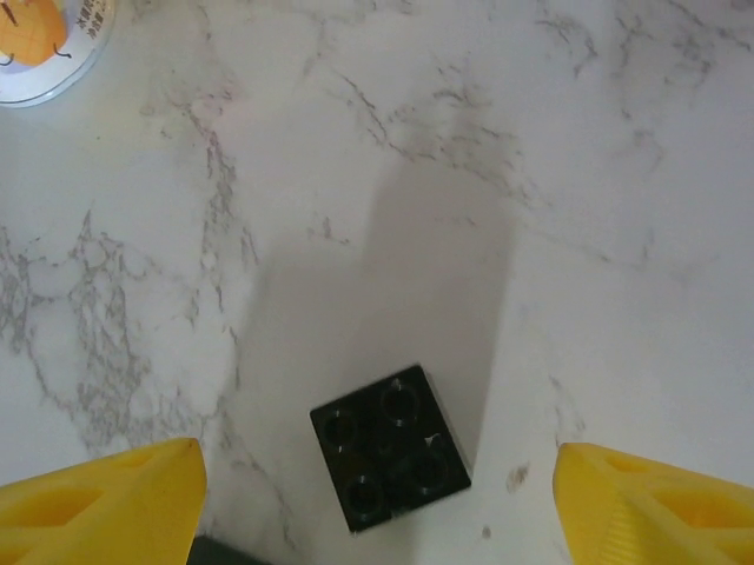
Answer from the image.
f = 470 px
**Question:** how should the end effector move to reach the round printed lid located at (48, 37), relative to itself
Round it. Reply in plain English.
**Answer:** Reaching the round printed lid located at (48, 37) means the fingers travel 13 centimeters left, 9 centimeters up and 14 centimeters forward.

